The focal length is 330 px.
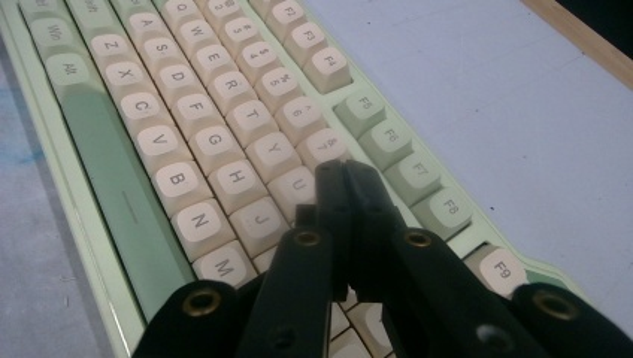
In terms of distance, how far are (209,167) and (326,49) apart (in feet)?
0.26

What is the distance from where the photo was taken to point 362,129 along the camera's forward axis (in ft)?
0.46

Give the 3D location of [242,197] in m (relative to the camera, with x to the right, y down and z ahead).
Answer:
(-0.027, 0.006, 0.120)

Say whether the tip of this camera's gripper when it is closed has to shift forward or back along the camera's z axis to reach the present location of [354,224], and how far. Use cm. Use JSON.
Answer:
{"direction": "back", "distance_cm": 3.0}

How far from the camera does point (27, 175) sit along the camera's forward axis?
13.8 cm

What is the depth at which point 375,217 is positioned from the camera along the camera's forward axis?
0.262 ft

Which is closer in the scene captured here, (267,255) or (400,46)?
(267,255)

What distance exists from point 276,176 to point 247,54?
0.06 meters

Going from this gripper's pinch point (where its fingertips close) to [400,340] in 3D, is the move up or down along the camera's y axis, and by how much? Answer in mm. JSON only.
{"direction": "down", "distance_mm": 26}

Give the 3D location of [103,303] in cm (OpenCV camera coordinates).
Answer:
(-6.8, 4.0, 10.4)

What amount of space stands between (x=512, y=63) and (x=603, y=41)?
0.559 ft

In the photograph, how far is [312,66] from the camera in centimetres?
15.3

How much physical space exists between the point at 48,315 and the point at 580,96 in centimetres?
34.3

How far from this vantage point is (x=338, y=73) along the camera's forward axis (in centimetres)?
15.1

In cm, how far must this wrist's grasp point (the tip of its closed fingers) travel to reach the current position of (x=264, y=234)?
2.9

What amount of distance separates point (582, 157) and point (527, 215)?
75 millimetres

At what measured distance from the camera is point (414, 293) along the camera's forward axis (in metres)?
0.06

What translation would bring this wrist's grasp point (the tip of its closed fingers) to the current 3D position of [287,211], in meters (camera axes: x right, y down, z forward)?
(-0.019, 0.003, 0.009)

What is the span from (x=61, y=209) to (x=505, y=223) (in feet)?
0.70

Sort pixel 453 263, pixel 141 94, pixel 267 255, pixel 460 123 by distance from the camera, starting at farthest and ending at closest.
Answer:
pixel 460 123, pixel 141 94, pixel 267 255, pixel 453 263

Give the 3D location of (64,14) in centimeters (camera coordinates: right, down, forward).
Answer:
(-11.7, -7.7, 15.0)

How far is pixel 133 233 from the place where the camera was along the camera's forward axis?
10.8cm

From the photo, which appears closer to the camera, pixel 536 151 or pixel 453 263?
pixel 453 263

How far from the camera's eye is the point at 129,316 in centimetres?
10.2

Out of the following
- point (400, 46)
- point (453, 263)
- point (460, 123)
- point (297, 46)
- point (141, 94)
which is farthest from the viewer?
point (400, 46)

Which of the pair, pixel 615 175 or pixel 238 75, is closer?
pixel 238 75

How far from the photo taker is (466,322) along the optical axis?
0.168 ft
